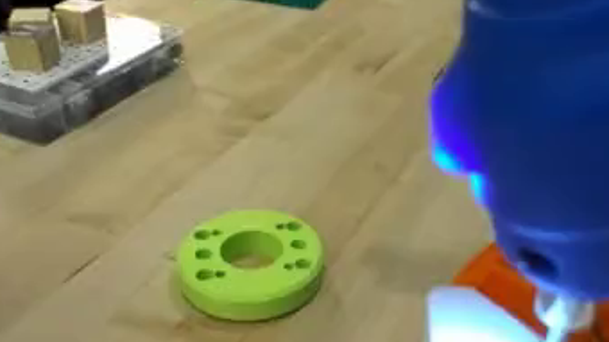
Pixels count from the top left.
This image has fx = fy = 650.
Guess how far pixel column 90, row 101 is from the lens.
58.1 centimetres
Camera distance of pixel column 38, row 187?
49.9 centimetres
What distance is pixel column 391, row 276 from the camera at?
41.5 centimetres
